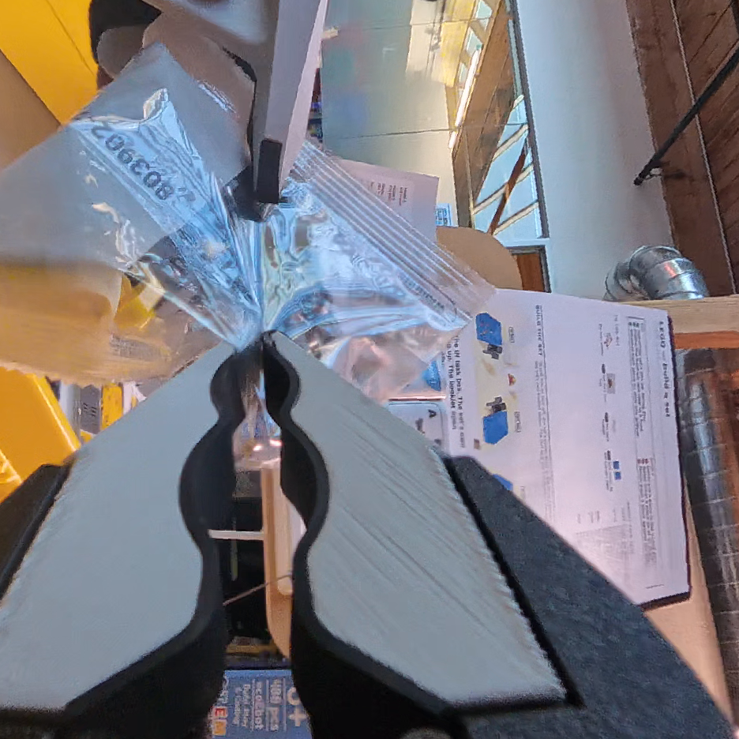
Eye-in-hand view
how far away is the spot at pixel [573, 429] from the camera in this shot
A rough figure will do.
=> 23 in
How long would a straight line from the spot at pixel [452, 91] to the spot at pixel [138, 331] be? A rough figure will do.
=> 213 in
The spot at pixel [630, 23] is how far from the camera? A rough figure will do.
=> 204 in
Find the distance between the spot at pixel [277, 376] and the camera. A rough figure will do.
=> 5 in
I need to know which of the spot at pixel [138, 331] and the spot at pixel [311, 51] is farther from the camera.
=> the spot at pixel [311, 51]
What is the depth value of the spot at pixel [623, 67]? A rough figure will do.
=> 200 in
